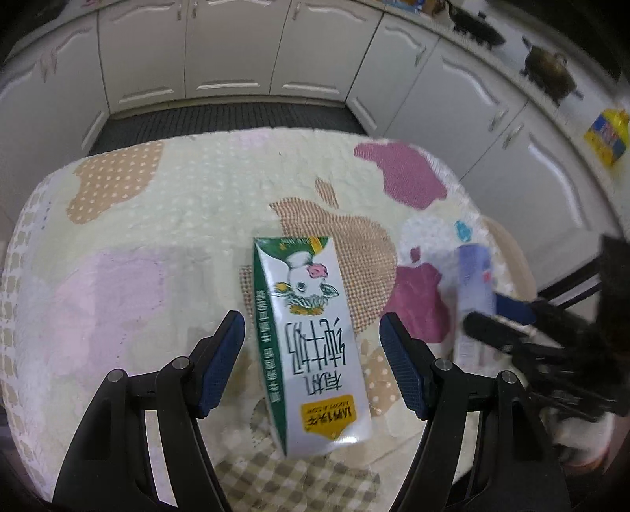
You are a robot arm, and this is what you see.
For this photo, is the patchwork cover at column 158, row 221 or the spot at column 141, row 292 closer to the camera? Looks like the spot at column 141, row 292.
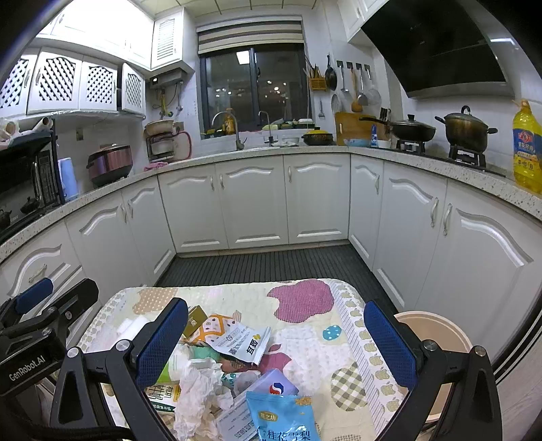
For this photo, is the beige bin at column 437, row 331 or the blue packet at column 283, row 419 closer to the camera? Looks like the blue packet.
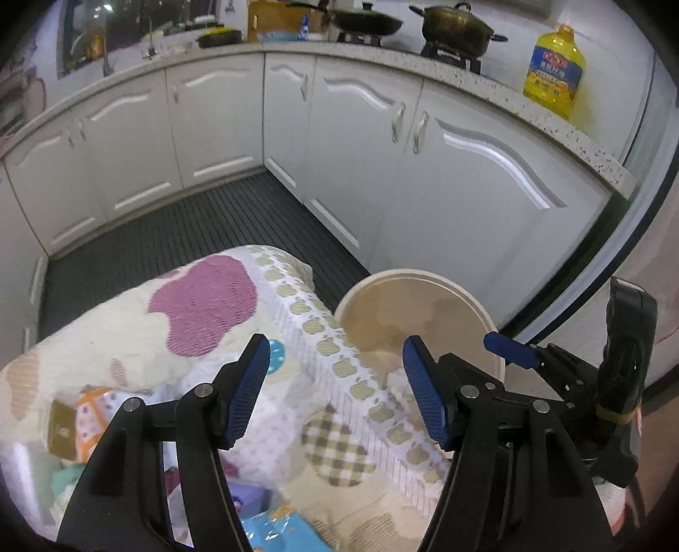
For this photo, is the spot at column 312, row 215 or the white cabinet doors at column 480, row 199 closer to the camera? Looks like the white cabinet doors at column 480, row 199.
